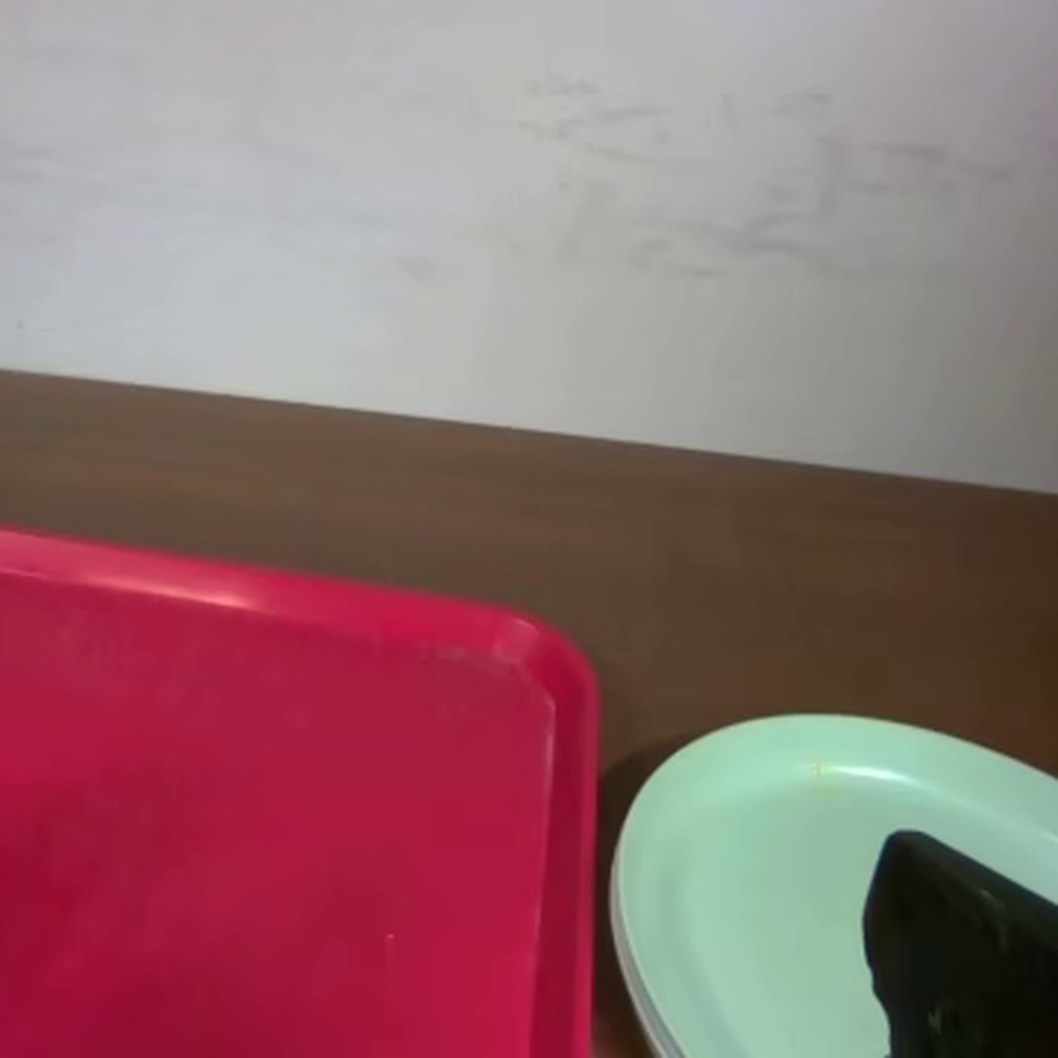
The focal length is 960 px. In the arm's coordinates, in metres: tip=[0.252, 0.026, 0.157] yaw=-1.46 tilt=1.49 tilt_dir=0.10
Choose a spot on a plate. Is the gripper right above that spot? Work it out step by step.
Plate: at (780, 797)
Where the gripper would land: below the image
Error right in the image ≈ 0.141 m
Error up in the image ≈ 0.181 m
Image right, in the arm's axes = (cos(yaw), sin(yaw)) = (cos(-1.46), sin(-1.46)) = (0.111, -0.994)
Image up, in the arm's axes = (-sin(yaw), cos(yaw)) = (0.994, 0.111)
Move = error right · image right + error up · image up = 0.141 · (0.111, -0.994) + 0.181 · (0.994, 0.111) = (0.196, -0.120) m
New position = tip + move = (0.252, 0.026) + (0.196, -0.120) = (0.448, -0.094) m
Length of the move = √(0.196² + (-0.120)²) = 0.230 m
Lined up (within 0.02 m)? 0.230 ≥ 0.02, so no
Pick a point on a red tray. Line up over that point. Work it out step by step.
Red tray: at (245, 765)
Where the gripper would land: below the image
Error right in the image ≈ -0.049 m
Error up in the image ≈ 0.192 m
Image right, in the arm's axes = (cos(yaw), sin(yaw)) = (cos(-1.46), sin(-1.46)) = (0.111, -0.994)
Image up, in the arm's axes = (-sin(yaw), cos(yaw)) = (0.994, 0.111)
Move = error right · image right + error up · image up = -0.049 · (0.111, -0.994) + 0.192 · (0.994, 0.111) = (0.185, 0.070) m
New position = tip + move = (0.252, 0.026) + (0.185, 0.070) = (0.437, 0.096) m
Length of the move = √(0.185² + 0.070²) = 0.198 m
Lined up to begin with (within 0.02 m)? 0.198 ≥ 0.02, so no
